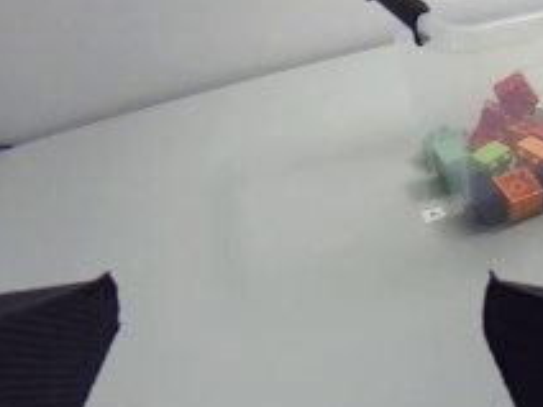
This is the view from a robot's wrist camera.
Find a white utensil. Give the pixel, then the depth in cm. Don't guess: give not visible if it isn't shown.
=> not visible
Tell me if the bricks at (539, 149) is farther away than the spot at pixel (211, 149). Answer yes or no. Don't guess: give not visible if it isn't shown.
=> No
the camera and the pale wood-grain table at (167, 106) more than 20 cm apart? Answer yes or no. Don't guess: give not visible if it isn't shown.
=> not visible
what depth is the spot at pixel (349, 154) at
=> 56.7 cm
